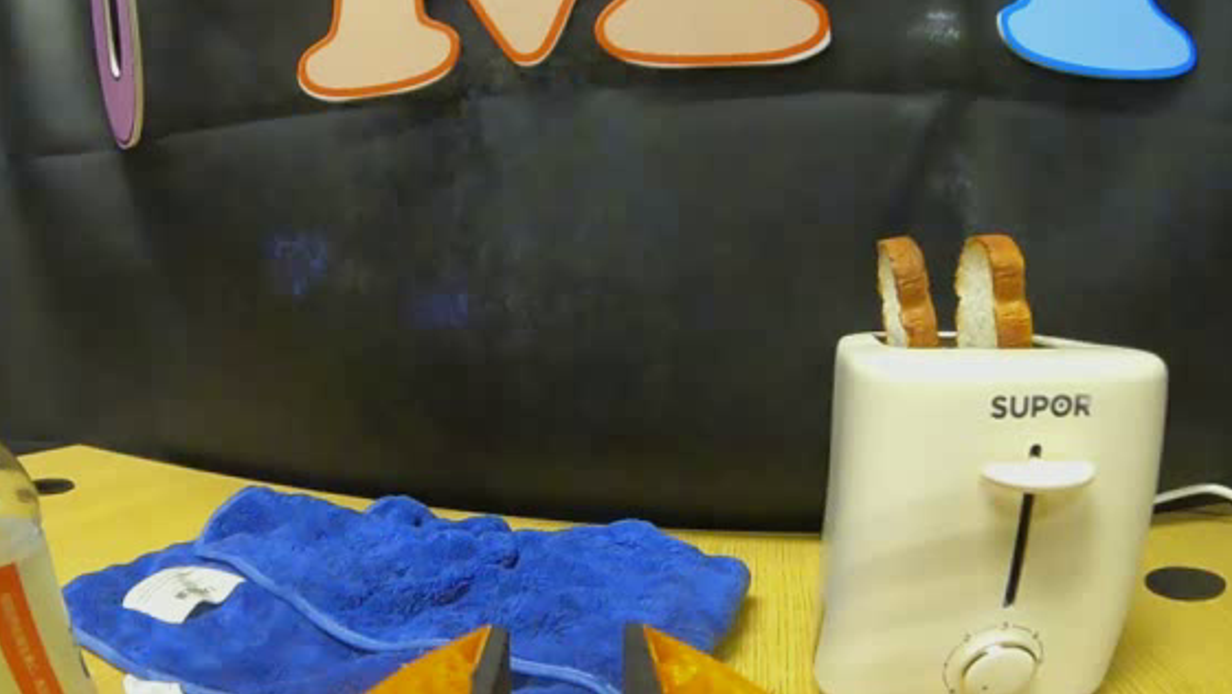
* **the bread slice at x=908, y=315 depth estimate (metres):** 0.288
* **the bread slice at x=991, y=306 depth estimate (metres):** 0.284
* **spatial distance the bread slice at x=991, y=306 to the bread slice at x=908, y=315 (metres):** 0.045
